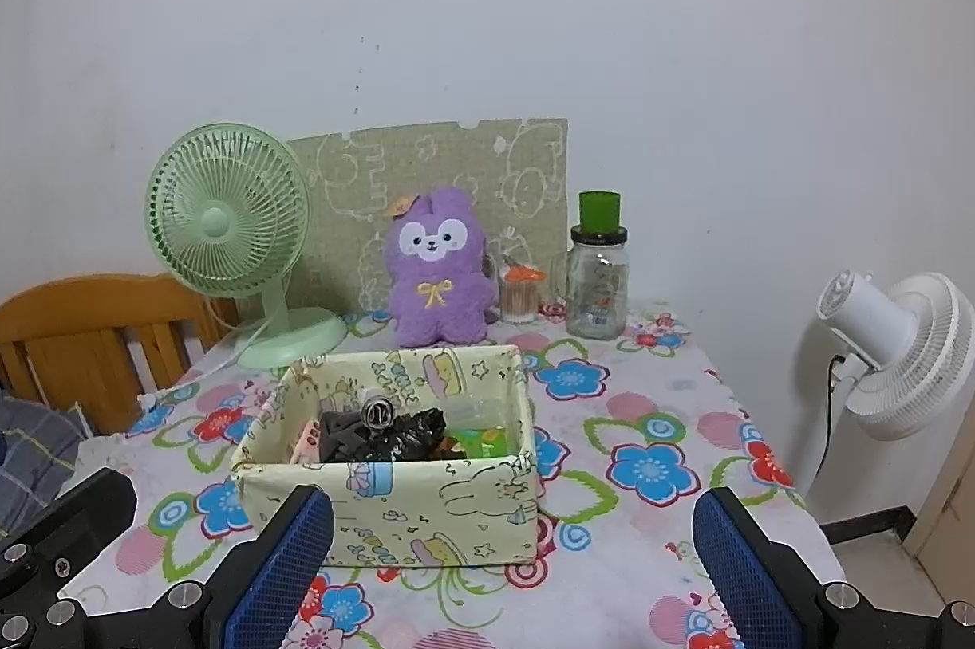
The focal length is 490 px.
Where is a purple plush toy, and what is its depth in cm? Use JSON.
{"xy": [436, 271], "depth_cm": 61.6}
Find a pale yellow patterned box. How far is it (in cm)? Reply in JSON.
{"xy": [388, 514], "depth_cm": 28.4}
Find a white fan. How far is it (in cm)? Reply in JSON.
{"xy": [891, 355], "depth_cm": 58.5}
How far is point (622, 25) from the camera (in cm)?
57.2
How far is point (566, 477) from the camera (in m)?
0.404
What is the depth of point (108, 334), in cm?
73.2
